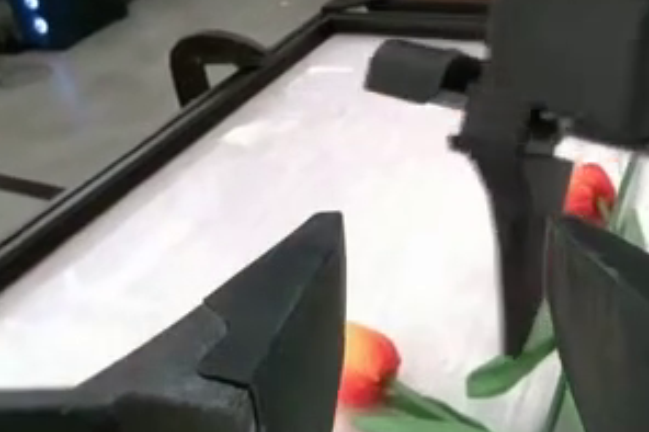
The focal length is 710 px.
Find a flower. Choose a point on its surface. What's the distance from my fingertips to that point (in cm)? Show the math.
Where the fingertips would meet: pixel (445, 249), depth ≈ 11.0 cm
Flower: pixel (369, 351), depth ≈ 29.6 cm
Forward = object depth − fingertip depth = 29.6 − 11.0 = 18.6 cm
Right of the fingertips ≈ -1.4 cm
Down from the fingertips ≈ 7.5 cm
Distance = √(forward² + right² + down²) = √(18.6² + (-1.4)² + 7.5²) = 20.1 cm
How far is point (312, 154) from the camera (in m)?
0.50
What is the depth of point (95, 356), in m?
0.36
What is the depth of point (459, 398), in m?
0.30
